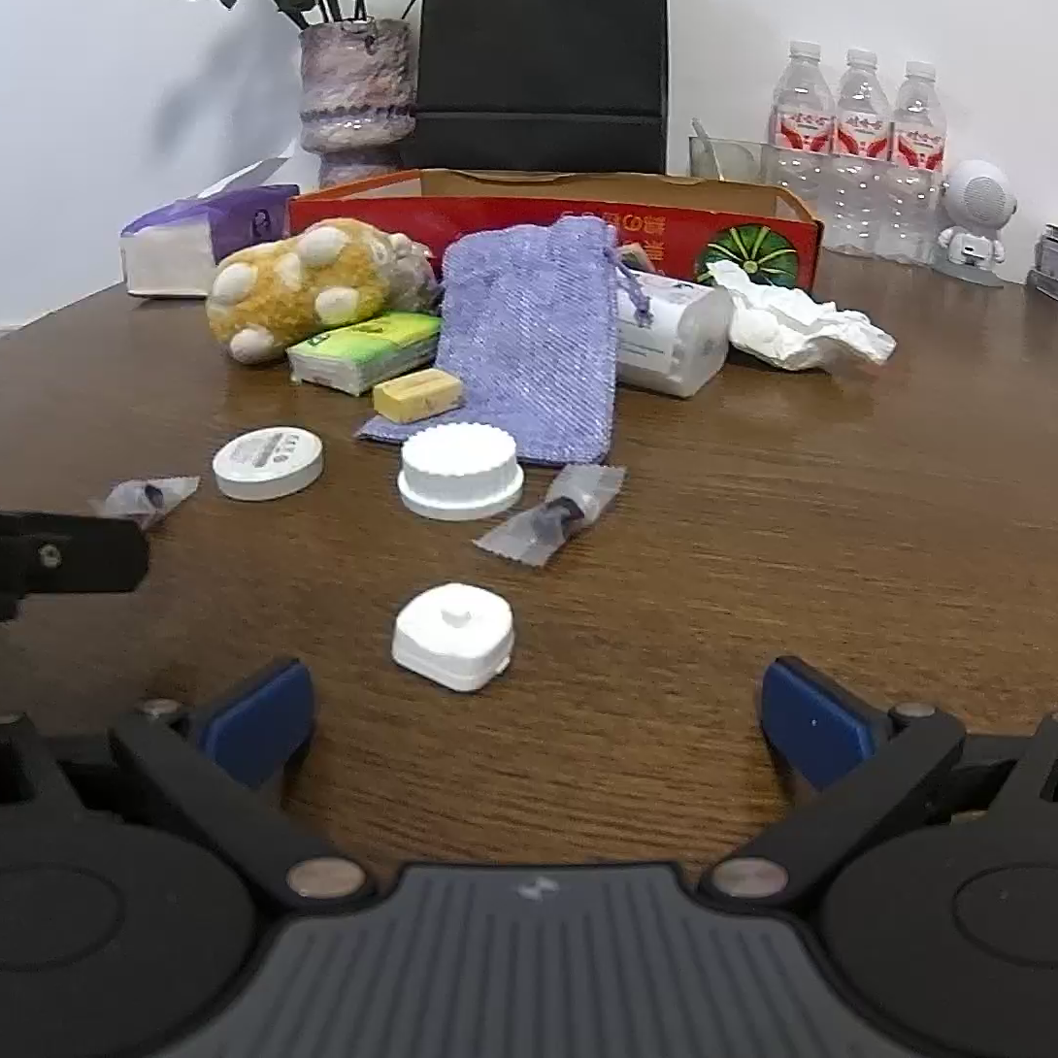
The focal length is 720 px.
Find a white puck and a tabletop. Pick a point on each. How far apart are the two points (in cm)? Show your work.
White puck: at (454, 635), depth ≈ 16.7 cm
Tabletop: at (926, 574), depth ≈ 20.3 cm
Difference in the image plane ≈ 14.1 cm
Depth difference = 20.3 - 16.7 = 3.6 cm
Total distance = √(difference in the image plane² + depth difference²) = √(14.1² + 3.6²) = 14.6 cm
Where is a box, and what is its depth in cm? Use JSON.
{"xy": [498, 211], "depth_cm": 39.4}
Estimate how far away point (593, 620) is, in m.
0.187
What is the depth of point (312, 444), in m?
0.255
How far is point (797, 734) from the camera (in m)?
0.121
